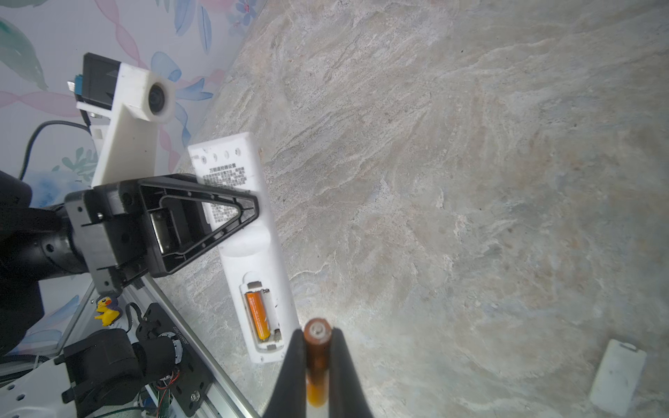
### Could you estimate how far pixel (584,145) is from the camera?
26.6 cm

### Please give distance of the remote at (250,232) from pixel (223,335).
30.1 cm

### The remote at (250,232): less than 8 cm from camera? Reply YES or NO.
NO

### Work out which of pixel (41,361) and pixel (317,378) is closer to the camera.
pixel (317,378)

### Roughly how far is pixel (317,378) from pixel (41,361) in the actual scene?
43.3 cm

